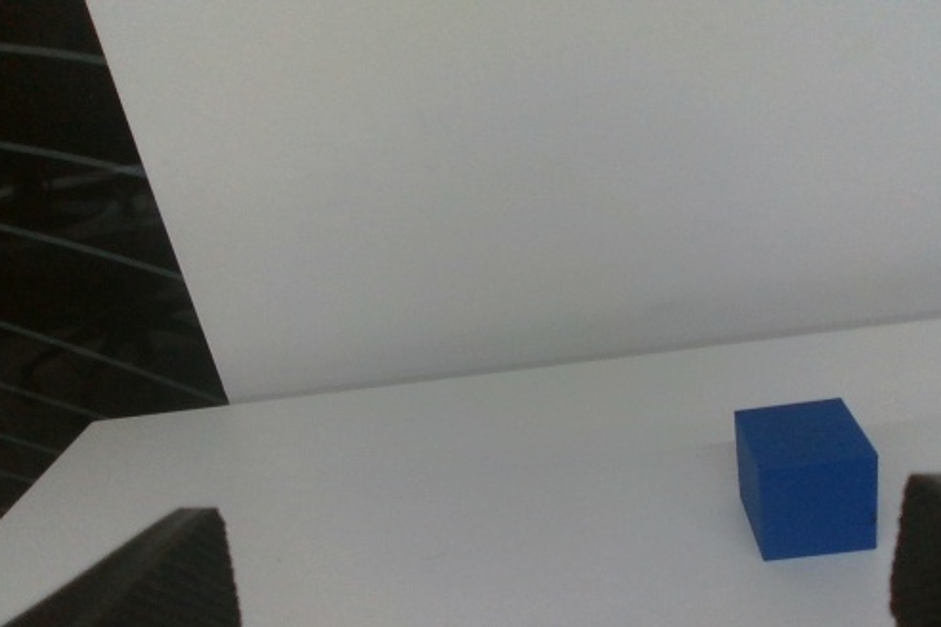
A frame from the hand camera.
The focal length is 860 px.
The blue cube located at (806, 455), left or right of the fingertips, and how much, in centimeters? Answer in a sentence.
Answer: The sideways correction needed to align the end effector with the blue cube located at (806, 455) is 11.5 centimeters right.
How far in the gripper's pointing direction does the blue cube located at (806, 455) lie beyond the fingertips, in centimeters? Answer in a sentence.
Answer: Moving straight along its axis, the tool tip reaches the level of the blue cube located at (806, 455) after 22.9 centimeters.
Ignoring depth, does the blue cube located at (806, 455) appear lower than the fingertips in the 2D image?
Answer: No.
